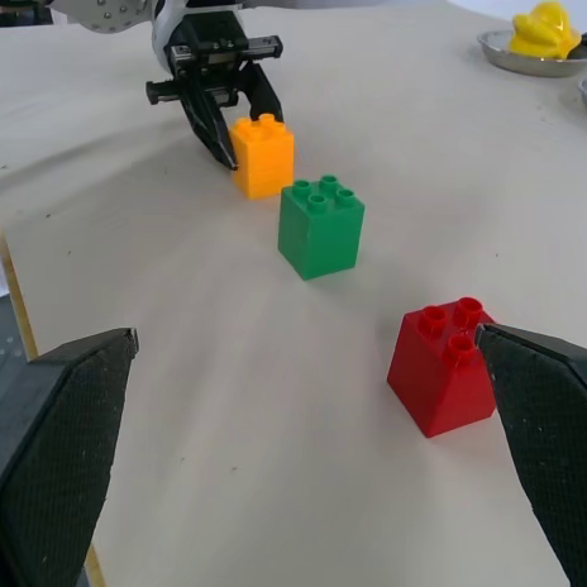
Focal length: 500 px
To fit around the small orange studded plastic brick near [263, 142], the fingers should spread 0.04 meters.
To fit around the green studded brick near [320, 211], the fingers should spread 0.04 meters.
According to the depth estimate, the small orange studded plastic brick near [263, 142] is 0.30 meters from the camera.
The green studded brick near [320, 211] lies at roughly 0.24 meters from the camera.
